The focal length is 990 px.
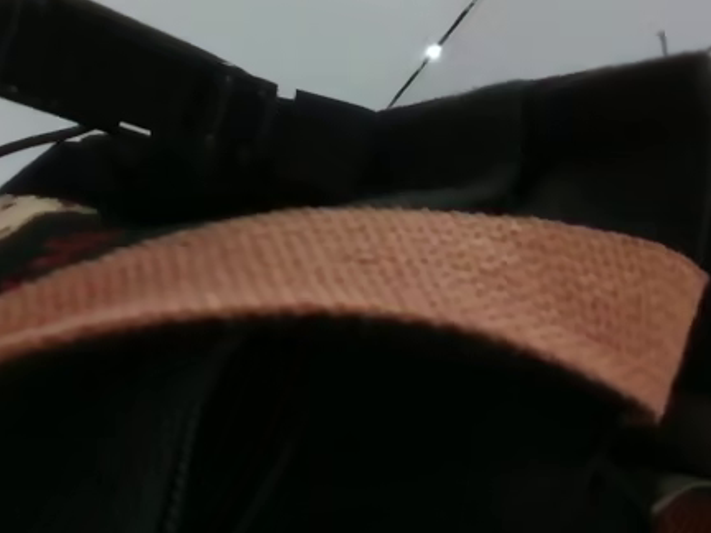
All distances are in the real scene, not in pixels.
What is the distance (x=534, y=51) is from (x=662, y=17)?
0.345ft

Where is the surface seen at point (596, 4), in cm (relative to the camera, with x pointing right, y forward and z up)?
(20.3, 84.7, 22.2)

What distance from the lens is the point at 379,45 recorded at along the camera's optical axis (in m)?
0.881

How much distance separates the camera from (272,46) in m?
0.838

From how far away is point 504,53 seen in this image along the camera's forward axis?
0.873m

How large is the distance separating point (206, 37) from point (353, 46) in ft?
0.446

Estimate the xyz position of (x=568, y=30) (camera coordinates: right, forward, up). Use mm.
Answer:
(180, 851, 201)

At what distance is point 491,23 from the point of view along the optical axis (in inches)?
34.99

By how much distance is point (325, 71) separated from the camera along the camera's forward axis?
0.867 metres

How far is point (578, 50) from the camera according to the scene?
83.8 centimetres

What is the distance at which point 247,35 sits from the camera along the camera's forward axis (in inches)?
32.46

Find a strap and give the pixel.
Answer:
(315,278)

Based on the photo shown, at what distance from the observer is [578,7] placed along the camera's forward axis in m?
0.854
